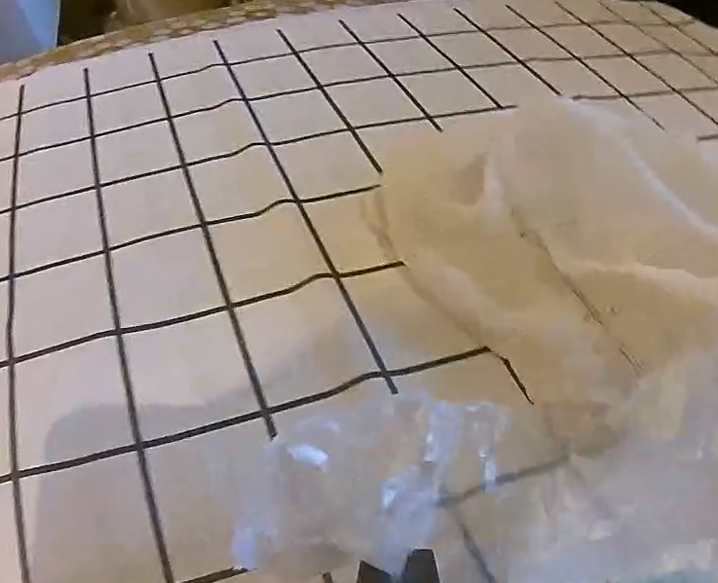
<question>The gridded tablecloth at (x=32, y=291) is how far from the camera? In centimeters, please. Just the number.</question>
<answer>25.6</answer>
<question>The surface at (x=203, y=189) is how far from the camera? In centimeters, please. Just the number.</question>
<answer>30.0</answer>
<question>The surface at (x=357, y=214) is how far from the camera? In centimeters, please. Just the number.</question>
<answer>28.6</answer>
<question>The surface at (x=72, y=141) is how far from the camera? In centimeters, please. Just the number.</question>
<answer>33.7</answer>
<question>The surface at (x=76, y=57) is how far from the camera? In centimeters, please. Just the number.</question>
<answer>41.6</answer>
